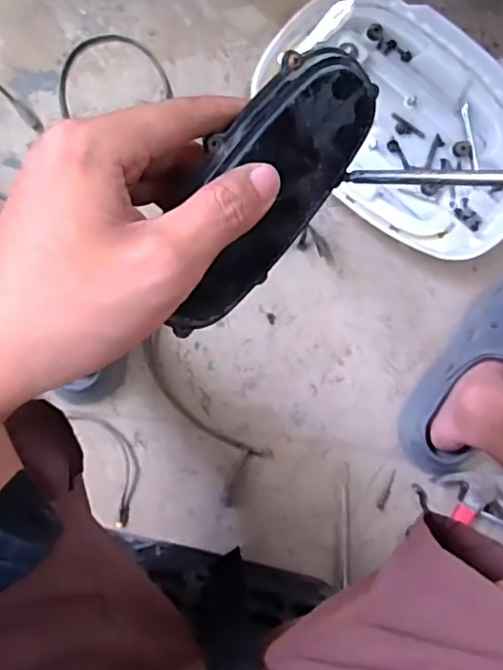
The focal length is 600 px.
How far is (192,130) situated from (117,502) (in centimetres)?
55.8

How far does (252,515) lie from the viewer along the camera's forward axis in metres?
0.704

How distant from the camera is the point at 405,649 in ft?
1.215

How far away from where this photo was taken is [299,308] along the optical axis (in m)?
0.715

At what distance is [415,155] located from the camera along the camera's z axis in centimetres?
72.2

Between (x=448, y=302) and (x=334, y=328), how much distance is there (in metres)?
0.149

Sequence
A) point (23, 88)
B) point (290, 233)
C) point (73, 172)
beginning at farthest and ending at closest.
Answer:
point (23, 88), point (290, 233), point (73, 172)

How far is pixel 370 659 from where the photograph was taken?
1.236 ft

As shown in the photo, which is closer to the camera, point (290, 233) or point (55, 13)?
point (290, 233)

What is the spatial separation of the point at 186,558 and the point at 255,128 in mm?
529

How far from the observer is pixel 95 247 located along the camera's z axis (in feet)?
0.595

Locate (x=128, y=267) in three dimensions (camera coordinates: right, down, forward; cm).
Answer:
(-3.8, -2.1, 18.3)

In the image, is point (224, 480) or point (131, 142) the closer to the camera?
point (131, 142)

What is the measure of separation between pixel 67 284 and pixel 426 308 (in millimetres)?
614

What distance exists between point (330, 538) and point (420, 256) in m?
0.344

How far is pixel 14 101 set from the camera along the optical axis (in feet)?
2.217

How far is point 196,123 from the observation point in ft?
0.681

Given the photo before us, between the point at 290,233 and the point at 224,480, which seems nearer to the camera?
the point at 290,233

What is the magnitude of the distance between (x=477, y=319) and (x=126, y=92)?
50.1 cm

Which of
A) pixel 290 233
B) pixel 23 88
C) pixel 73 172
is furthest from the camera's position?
pixel 23 88

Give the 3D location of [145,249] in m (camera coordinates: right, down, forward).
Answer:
(-0.033, -0.027, 0.184)

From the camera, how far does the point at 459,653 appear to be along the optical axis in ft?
1.157

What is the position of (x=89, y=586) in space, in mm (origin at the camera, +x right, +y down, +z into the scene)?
(-95, 145, 374)
